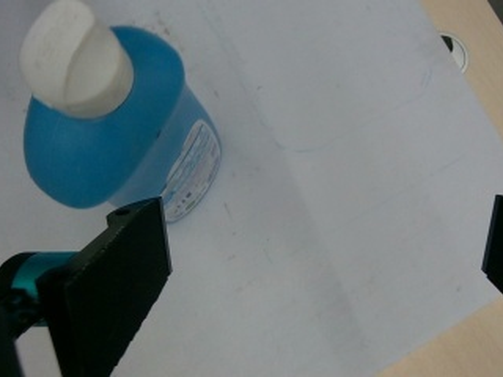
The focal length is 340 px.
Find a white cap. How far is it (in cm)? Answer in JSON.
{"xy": [77, 71], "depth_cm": 10.8}
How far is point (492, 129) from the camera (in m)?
0.33
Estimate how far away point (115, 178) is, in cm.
14.2
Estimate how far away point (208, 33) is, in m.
0.32
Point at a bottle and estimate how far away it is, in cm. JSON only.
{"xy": [121, 140], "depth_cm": 13.4}
